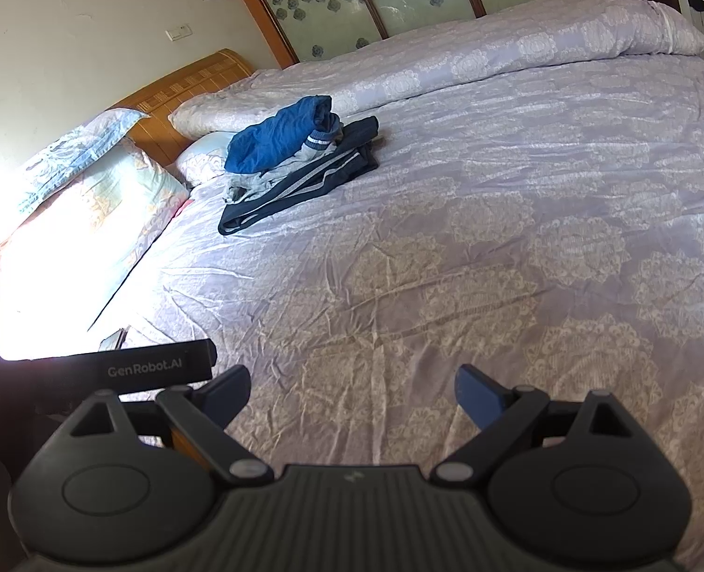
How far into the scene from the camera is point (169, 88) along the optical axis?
122.6 cm

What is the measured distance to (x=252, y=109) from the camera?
107.6cm

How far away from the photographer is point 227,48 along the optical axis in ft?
5.291

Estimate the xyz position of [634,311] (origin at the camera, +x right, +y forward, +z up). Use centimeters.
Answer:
(21.9, 20.5, -2.0)

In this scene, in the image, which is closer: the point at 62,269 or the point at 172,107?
the point at 62,269

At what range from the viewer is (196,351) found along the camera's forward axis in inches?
5.60

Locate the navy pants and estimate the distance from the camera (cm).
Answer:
(298, 192), 59.2 cm

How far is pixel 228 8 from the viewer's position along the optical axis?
159.1 centimetres

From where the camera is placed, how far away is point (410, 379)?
0.258 meters

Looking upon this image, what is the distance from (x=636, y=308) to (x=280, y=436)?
1.001ft

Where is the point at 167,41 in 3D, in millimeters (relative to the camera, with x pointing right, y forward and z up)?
(-931, 1251, 1228)

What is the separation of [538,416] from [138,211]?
99.5 centimetres

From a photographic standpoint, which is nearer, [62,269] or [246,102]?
[62,269]

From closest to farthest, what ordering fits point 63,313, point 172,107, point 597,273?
1. point 597,273
2. point 63,313
3. point 172,107

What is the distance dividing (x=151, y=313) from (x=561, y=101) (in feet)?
2.781

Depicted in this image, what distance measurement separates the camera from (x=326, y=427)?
0.834ft

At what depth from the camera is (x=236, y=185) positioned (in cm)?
60.6

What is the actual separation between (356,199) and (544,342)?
364 millimetres
